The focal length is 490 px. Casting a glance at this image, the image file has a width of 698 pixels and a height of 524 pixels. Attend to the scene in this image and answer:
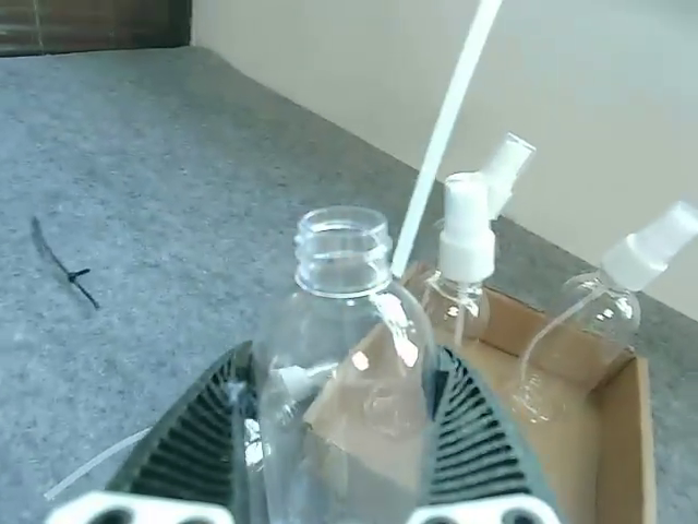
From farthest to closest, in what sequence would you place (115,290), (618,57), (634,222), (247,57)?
(247,57) → (634,222) → (618,57) → (115,290)

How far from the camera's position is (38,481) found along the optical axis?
0.693 ft

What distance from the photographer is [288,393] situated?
10.8 centimetres

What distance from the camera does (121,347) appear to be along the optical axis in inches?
10.83

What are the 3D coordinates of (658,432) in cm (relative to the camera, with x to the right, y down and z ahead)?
(18.6, 10.6, 30.8)

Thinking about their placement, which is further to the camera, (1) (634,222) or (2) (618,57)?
(1) (634,222)

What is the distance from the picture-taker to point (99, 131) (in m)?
0.46

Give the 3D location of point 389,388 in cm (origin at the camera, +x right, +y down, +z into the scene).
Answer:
(0.6, 2.8, 10.8)

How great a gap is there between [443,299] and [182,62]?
57.8 centimetres

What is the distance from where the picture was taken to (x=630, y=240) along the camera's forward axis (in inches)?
9.03

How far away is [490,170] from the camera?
0.817 ft

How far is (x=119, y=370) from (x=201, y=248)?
117 millimetres

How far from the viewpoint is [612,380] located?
0.31 metres

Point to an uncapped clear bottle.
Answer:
(346, 329)

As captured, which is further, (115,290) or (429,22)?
(429,22)

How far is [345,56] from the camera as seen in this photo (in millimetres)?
555

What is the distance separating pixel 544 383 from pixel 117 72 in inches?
22.49

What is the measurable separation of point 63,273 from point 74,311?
37 millimetres
